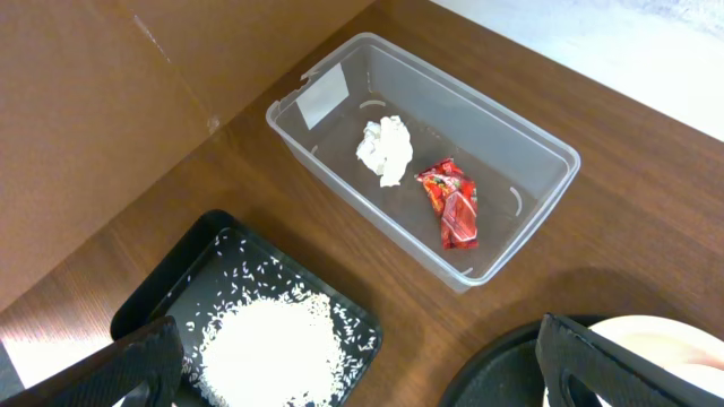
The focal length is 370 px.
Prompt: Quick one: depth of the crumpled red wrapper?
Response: About 0.440 m.

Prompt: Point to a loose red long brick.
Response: I don't see a loose red long brick.

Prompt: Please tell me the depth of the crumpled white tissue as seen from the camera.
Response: About 0.471 m.

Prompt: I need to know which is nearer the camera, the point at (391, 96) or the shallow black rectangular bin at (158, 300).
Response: The shallow black rectangular bin at (158, 300).

